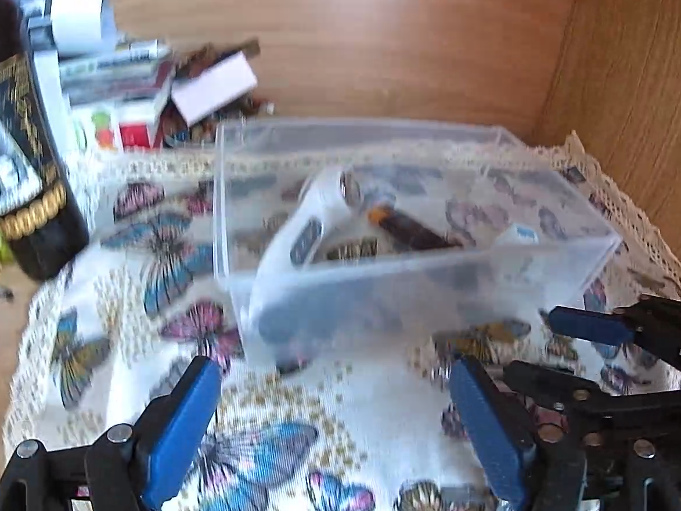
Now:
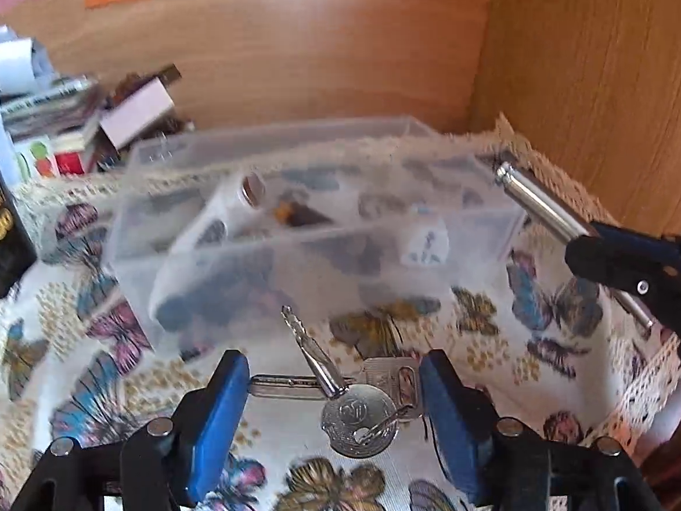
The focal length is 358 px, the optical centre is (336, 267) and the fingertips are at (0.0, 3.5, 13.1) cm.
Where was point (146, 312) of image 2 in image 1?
[246, 320]
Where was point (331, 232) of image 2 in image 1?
[450, 257]
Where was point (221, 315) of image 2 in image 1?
[324, 327]
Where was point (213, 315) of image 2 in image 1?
[317, 327]
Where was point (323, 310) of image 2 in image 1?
[426, 328]
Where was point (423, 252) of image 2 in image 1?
[517, 275]
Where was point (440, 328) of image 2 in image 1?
[532, 351]
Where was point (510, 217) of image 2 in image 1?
[598, 250]
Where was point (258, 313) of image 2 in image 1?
[361, 327]
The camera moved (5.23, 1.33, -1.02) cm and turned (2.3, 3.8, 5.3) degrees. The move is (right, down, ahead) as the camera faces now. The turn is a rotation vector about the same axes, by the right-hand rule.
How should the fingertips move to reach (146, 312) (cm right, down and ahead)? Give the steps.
Same point in image 1: (246, 320)
Lens distortion: too large to triangulate
Estimated depth ≈ 16.2 cm
Right of the camera ≈ -9.6 cm
Down from the camera ≈ 2.3 cm
Offset = (right, down, depth) - fingertips = (-9.6, 2.3, 16.2) - (0.0, 3.5, 13.1) = (-9.6, -1.2, 3.1) cm
Is that point where the fingertips would close? no
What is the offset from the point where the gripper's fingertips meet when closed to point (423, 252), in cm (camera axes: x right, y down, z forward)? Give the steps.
Same point in image 1: (517, 275)
Lens distortion: too large to triangulate
Estimated depth ≈ 21.1 cm
Right of the camera ≈ 5.3 cm
Down from the camera ≈ -0.9 cm
Offset = (right, down, depth) - fingertips = (5.3, -0.9, 21.1) - (0.0, 3.5, 13.1) = (5.3, -4.4, 8.0) cm
Is that point where the fingertips would close? no
